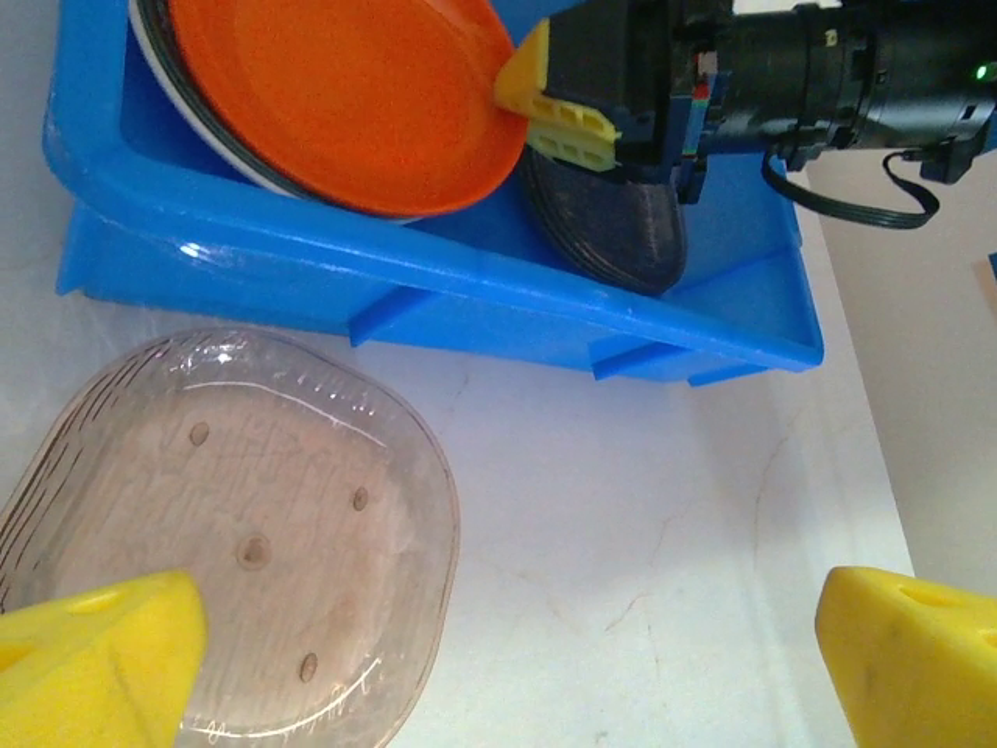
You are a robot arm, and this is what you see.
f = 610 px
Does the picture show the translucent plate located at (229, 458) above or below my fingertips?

In the picture, the translucent plate located at (229, 458) is above the fingertips.

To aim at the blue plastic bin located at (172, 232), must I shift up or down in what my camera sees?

Shift up, then it points at the blue plastic bin.

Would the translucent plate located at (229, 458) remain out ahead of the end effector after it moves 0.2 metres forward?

Nope

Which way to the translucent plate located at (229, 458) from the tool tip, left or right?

I'm going with left.

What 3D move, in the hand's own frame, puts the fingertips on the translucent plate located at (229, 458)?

The fingertips will meet the translucent plate located at (229, 458) after a gripper-frame move of 0.098 metres left, 0.049 metres down and 0.112 metres forward.

